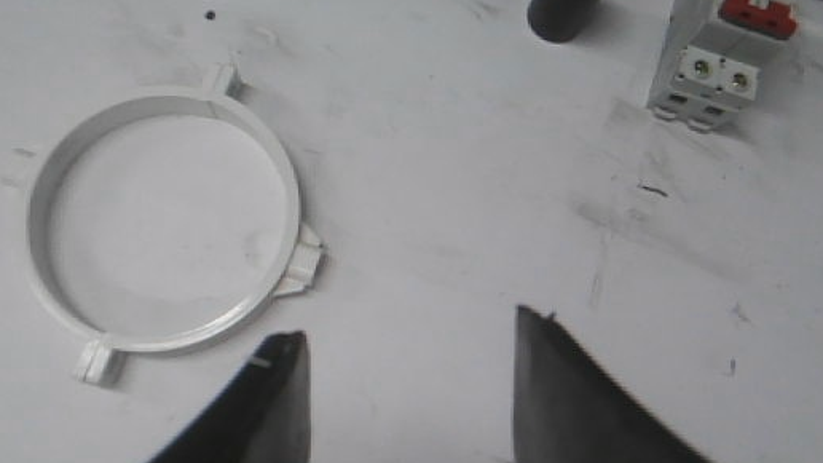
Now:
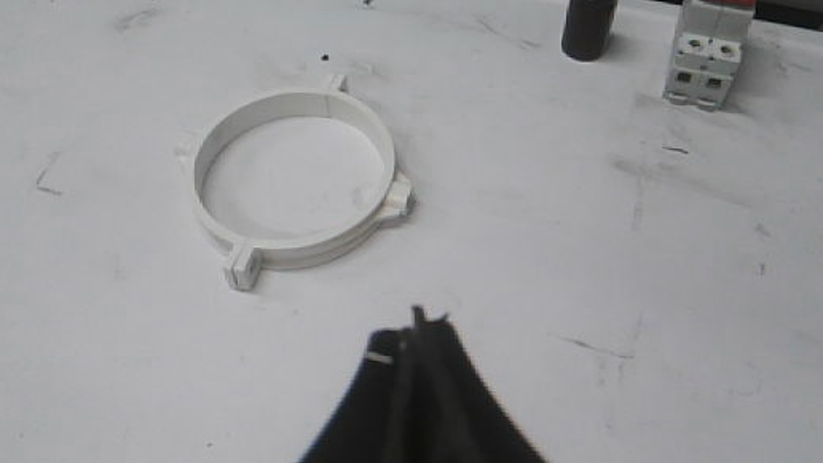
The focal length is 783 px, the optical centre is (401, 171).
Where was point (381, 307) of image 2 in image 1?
hidden
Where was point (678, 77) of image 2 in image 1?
[671, 97]
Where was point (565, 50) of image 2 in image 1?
[531, 24]
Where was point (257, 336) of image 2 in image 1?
[120, 456]
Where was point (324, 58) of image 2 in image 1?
[209, 16]
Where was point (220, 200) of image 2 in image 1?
[69, 246]
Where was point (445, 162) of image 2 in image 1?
[366, 195]
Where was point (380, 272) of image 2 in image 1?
hidden
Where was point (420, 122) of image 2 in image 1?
[336, 129]
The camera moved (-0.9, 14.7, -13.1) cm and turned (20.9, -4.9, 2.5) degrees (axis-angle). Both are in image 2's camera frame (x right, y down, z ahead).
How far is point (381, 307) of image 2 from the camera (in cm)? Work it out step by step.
In image 1: hidden, so can't triangulate
Estimated depth ≈ 41.1 cm
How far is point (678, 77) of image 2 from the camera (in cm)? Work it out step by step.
In image 1: (671, 97)
Lens distortion: small
Without the rotation = (671, 97) rotated by (-20.9, 4.9, -2.5) degrees = (762, 376)
Disparity in y = 376 − 77 = 299 px
Pixels from centre = 376 − 171 = 205 px
Depth = (focal length × move down − pixels from centre × move ahead) ÷ disparity = (783 × 14.7 − 205 × (-13.1)) ÷ 299 = (11510.1 − (-2685.5)) ÷ 299 = 14195.6 ÷ 299 = 47.5 cm
